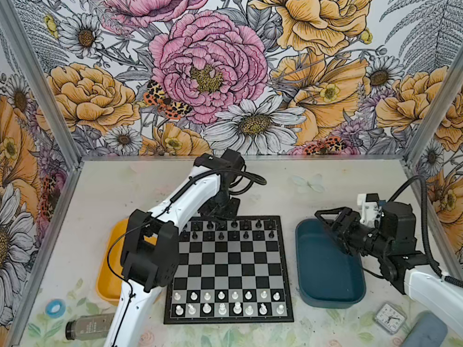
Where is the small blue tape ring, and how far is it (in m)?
(55, 308), 0.890 m
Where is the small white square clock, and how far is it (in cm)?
(389, 317), 86.3 cm
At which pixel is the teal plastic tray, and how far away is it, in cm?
(330, 275), 93.0 cm
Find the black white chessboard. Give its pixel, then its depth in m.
(227, 269), 0.947 m
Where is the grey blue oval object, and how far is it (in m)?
(421, 343), 0.812 m
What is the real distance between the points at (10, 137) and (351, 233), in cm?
88.3
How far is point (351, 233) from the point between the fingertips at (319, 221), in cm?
10.5
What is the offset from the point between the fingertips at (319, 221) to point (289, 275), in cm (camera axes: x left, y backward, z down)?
6.0, -7.9, 15.1
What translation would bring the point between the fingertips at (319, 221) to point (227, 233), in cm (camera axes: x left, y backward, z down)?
22.9, -14.6, 4.6
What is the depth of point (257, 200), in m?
1.123
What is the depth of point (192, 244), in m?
0.999
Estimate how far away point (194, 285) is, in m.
0.921
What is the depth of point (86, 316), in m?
0.884
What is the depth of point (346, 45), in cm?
97.1
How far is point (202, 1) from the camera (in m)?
0.883
